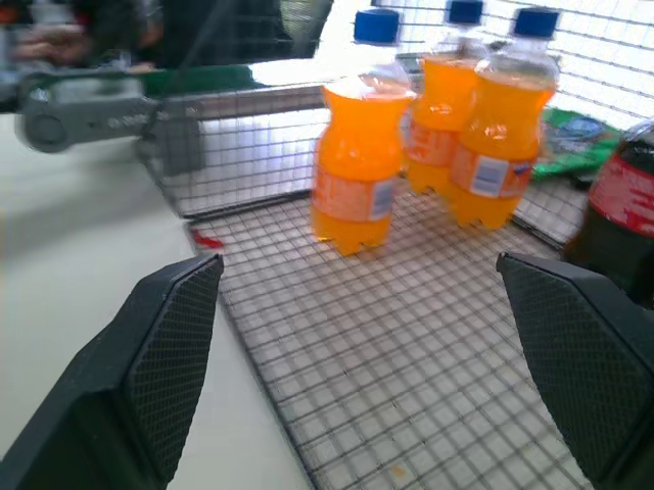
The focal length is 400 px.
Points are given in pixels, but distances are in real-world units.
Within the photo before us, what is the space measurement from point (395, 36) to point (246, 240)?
178 millimetres

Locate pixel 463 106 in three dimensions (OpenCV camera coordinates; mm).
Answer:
(116, -112, 333)

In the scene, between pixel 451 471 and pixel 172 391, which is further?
pixel 451 471

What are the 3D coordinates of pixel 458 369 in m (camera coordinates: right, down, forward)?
(0.077, 0.072, 0.230)

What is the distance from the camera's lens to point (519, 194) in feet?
1.089

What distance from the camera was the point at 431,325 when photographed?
0.840ft

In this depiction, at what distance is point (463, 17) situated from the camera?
32.5cm

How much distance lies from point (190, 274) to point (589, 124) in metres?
0.618

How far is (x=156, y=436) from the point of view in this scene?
6.3cm

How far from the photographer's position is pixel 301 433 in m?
0.195

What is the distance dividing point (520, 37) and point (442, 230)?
15.1cm

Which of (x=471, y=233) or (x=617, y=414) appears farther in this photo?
(x=471, y=233)

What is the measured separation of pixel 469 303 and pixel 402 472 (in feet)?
0.415

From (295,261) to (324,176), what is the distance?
0.069 meters

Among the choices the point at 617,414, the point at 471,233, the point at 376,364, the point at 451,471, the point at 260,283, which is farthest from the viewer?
the point at 471,233

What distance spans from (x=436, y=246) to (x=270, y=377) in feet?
0.565

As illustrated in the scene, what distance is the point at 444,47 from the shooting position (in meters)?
0.339

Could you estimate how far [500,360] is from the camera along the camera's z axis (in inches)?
9.27

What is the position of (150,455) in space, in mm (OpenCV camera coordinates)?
(-27, 33, 62)

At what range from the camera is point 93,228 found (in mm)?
326

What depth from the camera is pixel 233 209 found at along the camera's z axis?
35.1cm

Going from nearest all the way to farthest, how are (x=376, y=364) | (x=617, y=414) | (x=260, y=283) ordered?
(x=617, y=414)
(x=376, y=364)
(x=260, y=283)

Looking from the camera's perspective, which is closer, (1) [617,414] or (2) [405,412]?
(1) [617,414]
